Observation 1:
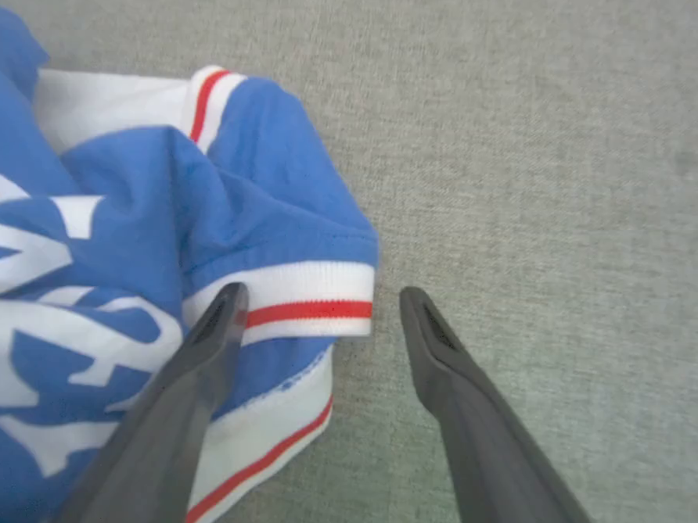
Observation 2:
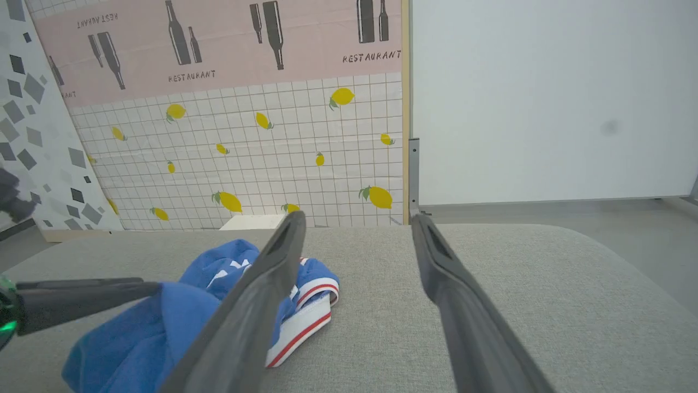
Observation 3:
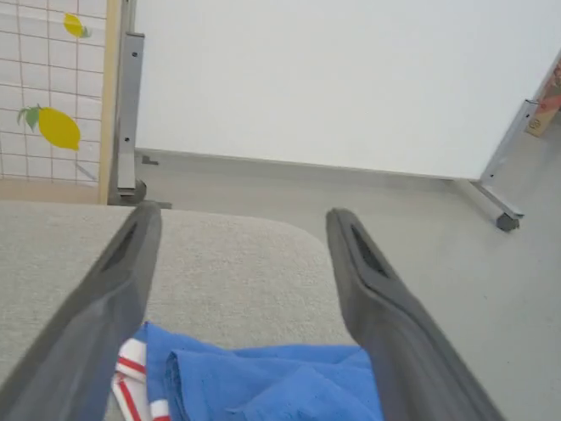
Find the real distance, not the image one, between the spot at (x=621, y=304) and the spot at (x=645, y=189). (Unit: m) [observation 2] 1.191 m
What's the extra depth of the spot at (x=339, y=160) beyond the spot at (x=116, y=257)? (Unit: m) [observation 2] 0.490 m
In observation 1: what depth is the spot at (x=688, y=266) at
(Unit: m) 0.125 m
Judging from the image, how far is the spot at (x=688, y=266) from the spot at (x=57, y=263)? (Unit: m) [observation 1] 0.181 m
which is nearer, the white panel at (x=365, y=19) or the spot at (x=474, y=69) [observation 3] the white panel at (x=365, y=19)
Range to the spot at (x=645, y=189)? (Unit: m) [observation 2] 1.057 m
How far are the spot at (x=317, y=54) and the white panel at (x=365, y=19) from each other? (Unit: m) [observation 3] 0.141 m
